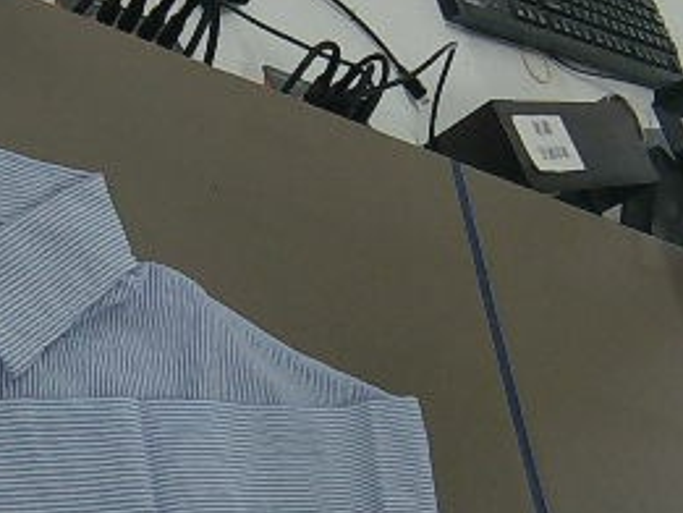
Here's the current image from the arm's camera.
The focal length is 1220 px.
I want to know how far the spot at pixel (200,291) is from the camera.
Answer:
around 56.9 cm
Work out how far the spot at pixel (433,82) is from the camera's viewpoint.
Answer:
around 106.3 cm
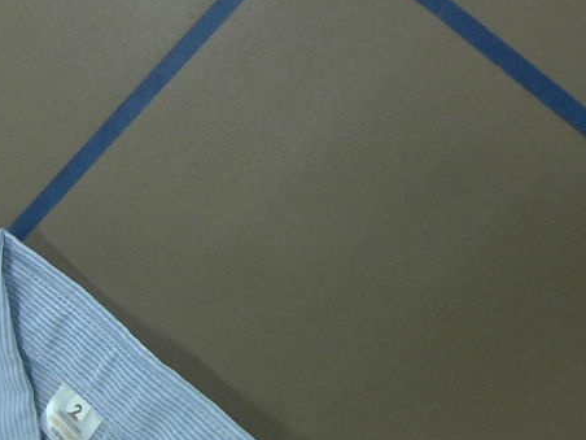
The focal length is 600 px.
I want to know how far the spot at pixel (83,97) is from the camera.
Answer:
around 28.8 cm
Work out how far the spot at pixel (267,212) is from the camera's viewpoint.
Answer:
around 26.4 cm
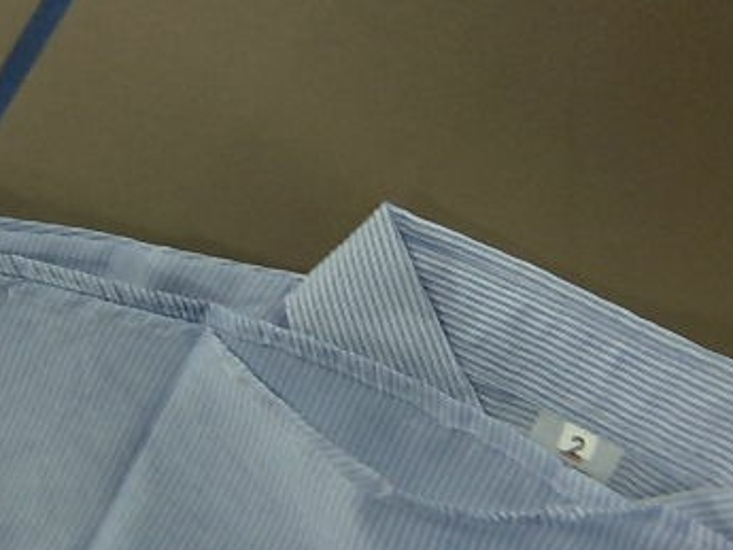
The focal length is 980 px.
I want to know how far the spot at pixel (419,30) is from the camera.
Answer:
around 30.4 cm
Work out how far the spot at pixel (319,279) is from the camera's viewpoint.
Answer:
around 30.0 cm
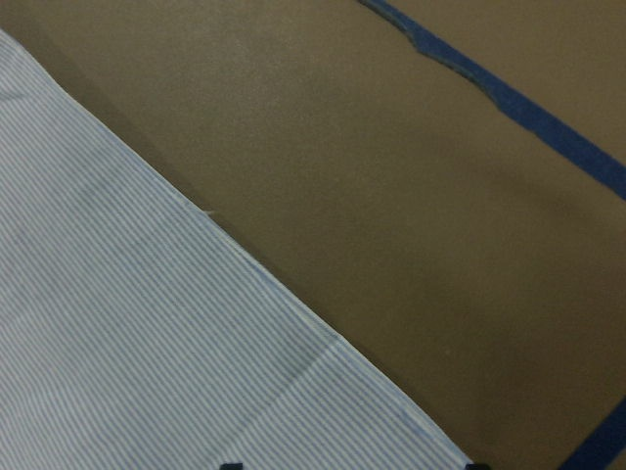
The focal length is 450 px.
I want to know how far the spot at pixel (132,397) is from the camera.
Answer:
around 18.7 cm
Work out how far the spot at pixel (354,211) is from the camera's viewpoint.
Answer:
around 18.0 cm
